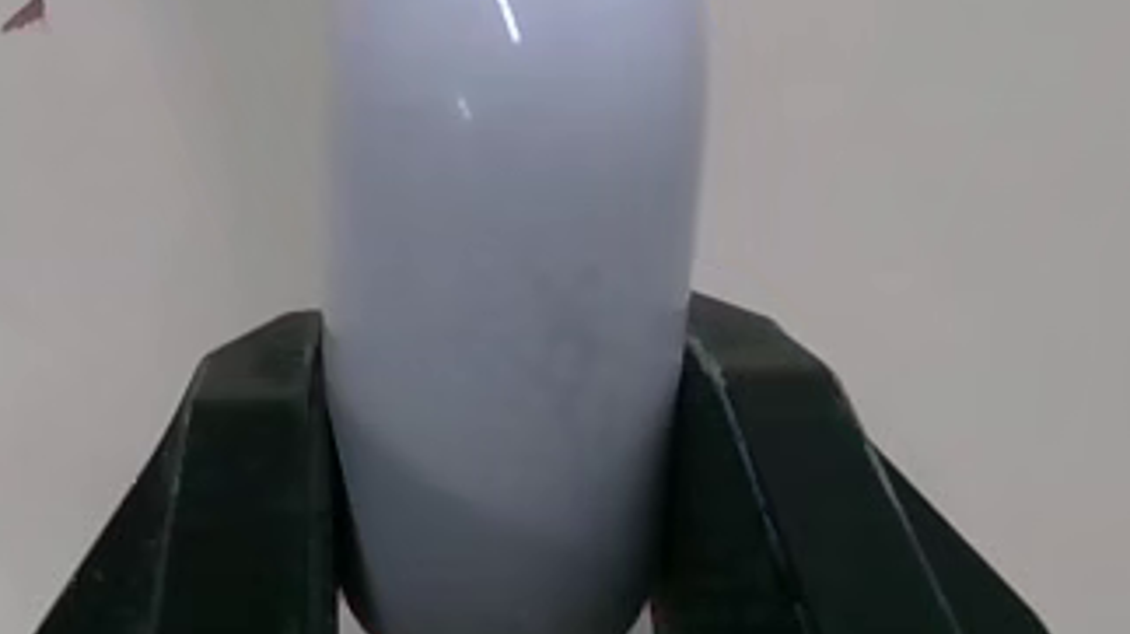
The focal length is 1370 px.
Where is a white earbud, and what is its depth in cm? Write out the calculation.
Pixel: (519, 1)
Endpoints: (334, 249), (691, 262)
Span in pixels = √((691 − 334)² + (262 − 249)²) = 357 px
Real span ≈ 2.0 cm
Depth = focal length × real span / span in pixels = 1370 × 2.0 / 357 = 7.7 cm
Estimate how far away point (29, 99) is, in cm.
18.1
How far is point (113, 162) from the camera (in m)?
0.181
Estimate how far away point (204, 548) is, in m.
0.066
